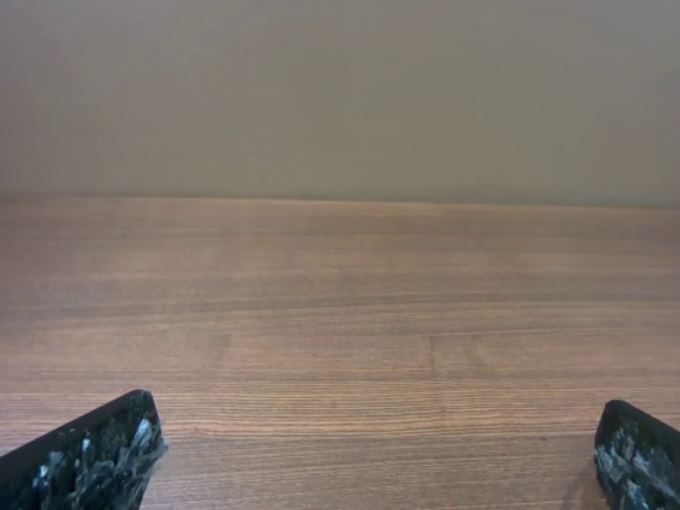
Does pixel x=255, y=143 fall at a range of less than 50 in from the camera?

Yes

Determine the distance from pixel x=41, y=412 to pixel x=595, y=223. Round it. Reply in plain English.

My estimate is 24 in.

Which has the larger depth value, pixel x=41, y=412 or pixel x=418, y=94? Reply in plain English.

It's pixel x=418, y=94.

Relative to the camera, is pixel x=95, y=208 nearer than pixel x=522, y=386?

No

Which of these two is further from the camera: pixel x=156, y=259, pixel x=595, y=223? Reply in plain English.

Pixel x=595, y=223 is more distant.

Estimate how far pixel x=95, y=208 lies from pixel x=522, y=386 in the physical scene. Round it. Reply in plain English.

Looks like 21 in.

